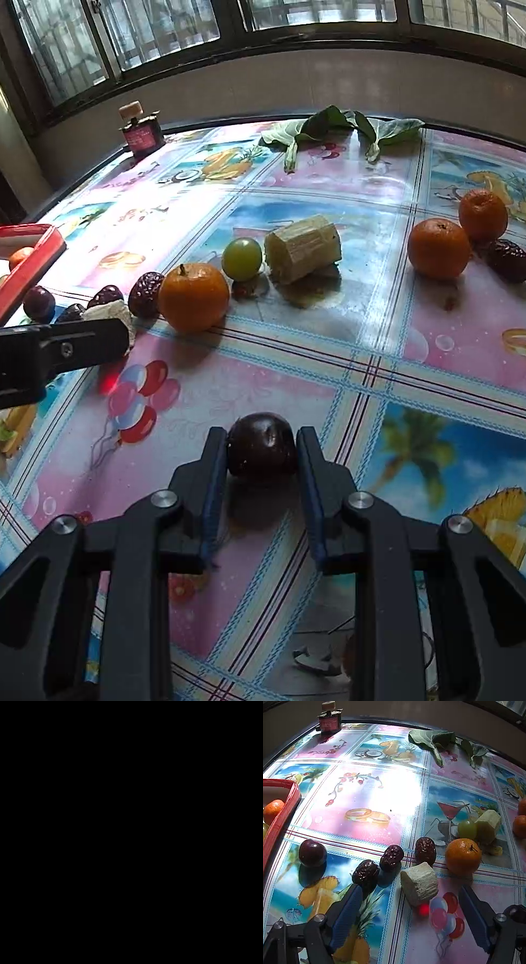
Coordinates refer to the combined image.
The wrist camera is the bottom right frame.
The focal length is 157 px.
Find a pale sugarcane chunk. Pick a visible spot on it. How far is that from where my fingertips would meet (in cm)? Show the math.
Where the fingertips would meet: pixel (410, 885), depth ≈ 13.1 cm
Pale sugarcane chunk: pixel (419, 883), depth ≈ 11.5 cm
Ahead = object depth − fingertip depth = 11.5 − 13.1 = -1.6 cm
Right of the fingertips ≈ 0.7 cm
Down from the fingertips ≈ -0.5 cm
Straight-line distance = √(ahead² + right² + down²) = √((-1.6)² + 0.7² + (-0.5)²) = 1.8 cm
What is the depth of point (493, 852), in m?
0.179
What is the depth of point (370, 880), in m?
0.128
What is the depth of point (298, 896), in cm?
11.8
